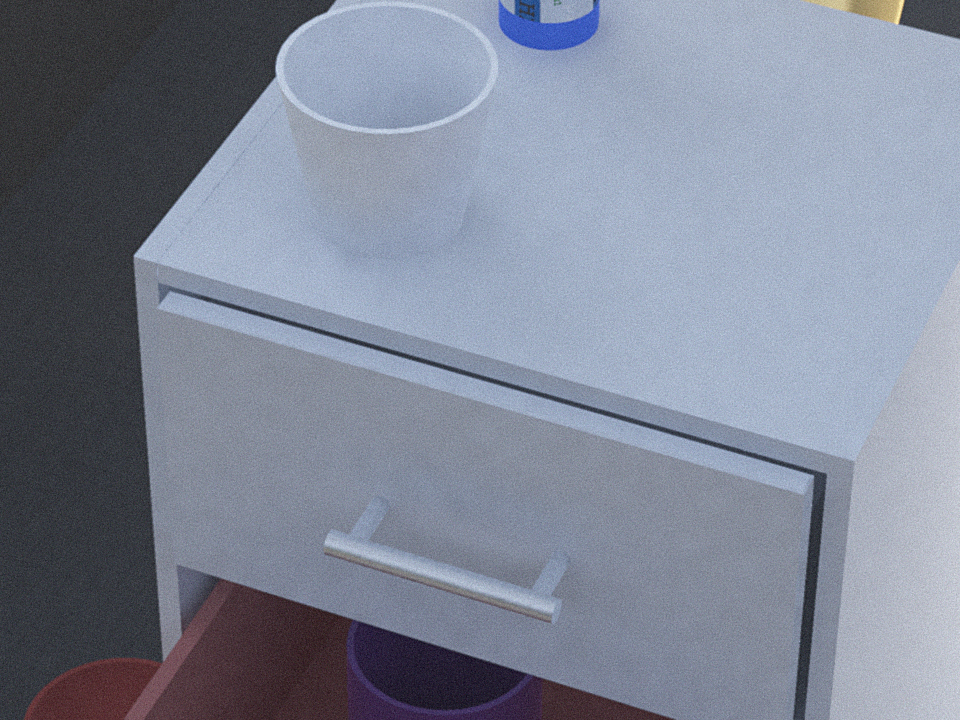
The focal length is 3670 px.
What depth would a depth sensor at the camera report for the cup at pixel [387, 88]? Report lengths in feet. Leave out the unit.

5.1

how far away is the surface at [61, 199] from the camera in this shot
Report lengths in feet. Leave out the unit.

7.7

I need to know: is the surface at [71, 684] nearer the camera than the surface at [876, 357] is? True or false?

False

